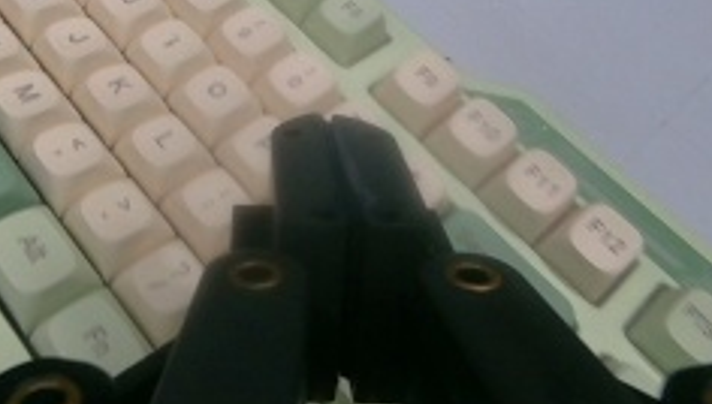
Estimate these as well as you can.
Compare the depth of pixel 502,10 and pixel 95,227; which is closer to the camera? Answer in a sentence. It looks like pixel 95,227 is nearer.
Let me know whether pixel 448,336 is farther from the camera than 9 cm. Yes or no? No.
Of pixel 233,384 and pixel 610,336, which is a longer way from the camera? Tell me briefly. Farther: pixel 610,336
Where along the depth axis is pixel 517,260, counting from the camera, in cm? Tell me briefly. Depth: 15 cm.
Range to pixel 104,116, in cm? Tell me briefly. About 15 cm from the camera.
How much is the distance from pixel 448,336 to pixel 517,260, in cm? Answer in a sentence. That's roughly 9 cm.
